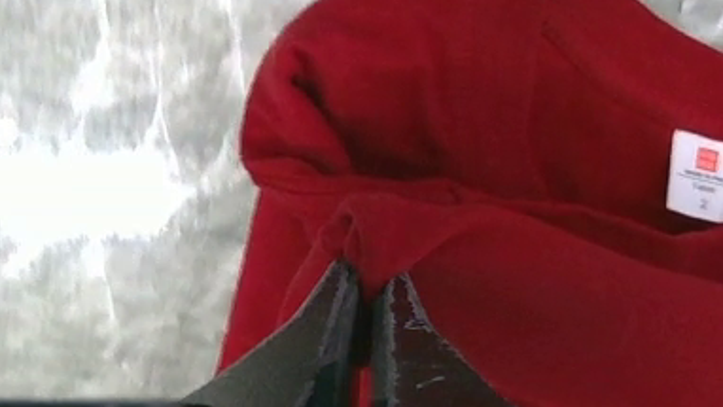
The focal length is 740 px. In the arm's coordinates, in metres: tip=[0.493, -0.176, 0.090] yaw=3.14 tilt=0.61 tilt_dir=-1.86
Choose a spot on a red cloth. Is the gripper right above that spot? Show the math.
Red cloth: pixel (462, 120)
Where the gripper would land: (345, 203)
Gap right in the picture ≈ 0.033 m
Gap up in the picture ≈ 0.019 m
Picture right, in the arm's axes = (cos(yaw), sin(yaw)) = (cos(3.14), sin(3.14)) = (-1.000, 0.002)
Picture up, in the arm's axes = (-sin(yaw), cos(yaw)) = (-0.002, -1.000)
Move = gap right · picture right + gap up · picture up = 0.033 · (-1.000, 0.002) + 0.019 · (-0.002, -1.000) = (-0.033, -0.019) m
Target = tip + move = (0.493, -0.176) + (-0.033, -0.019) = (0.460, -0.195) m
Length of the move = √((-0.033)² + (-0.019)²) = 0.038 m
Lined up (within 0.02 m)? 0.038 ≥ 0.02, so no
